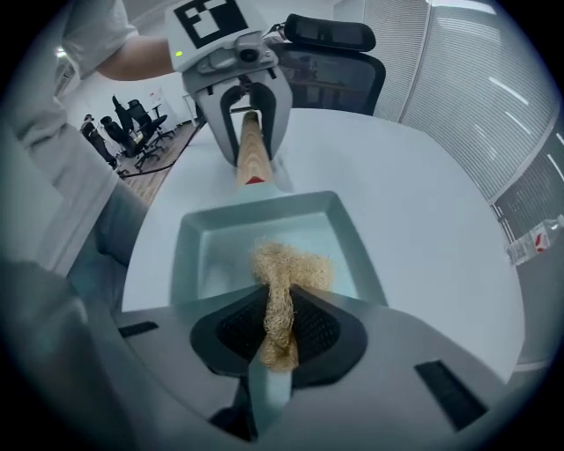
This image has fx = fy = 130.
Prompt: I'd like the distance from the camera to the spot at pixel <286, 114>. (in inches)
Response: ~5 inches.

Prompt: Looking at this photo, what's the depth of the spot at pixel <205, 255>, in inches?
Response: ~5 inches.

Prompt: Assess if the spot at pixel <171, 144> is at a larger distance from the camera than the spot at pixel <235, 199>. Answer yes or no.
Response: Yes.

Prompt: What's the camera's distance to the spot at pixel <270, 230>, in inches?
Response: ~6 inches.

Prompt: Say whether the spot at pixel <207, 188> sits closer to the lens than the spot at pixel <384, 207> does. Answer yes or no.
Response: No.

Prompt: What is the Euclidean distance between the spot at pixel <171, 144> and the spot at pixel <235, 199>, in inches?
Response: ~132 inches.

